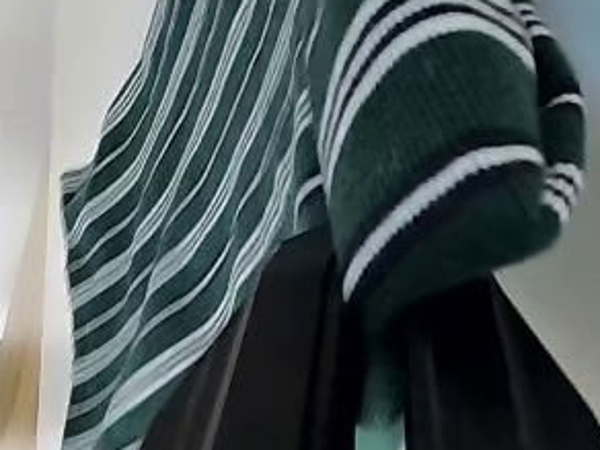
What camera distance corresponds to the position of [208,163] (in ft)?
0.75

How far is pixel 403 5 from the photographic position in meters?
0.07

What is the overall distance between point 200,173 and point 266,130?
6.0 centimetres

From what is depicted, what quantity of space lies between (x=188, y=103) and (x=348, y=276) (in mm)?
202

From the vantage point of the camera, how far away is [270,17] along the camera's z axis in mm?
192

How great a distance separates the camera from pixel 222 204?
209mm

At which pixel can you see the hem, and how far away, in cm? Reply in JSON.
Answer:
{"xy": [411, 175], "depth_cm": 6.5}

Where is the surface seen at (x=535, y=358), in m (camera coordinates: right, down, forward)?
(0.024, 0.014, 0.061)

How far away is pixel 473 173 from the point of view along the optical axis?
6.2 cm

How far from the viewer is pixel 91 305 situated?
0.34 m

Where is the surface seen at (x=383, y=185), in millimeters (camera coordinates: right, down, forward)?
(9, -4, 66)

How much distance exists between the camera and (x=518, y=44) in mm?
74

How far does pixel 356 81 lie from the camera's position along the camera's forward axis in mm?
73
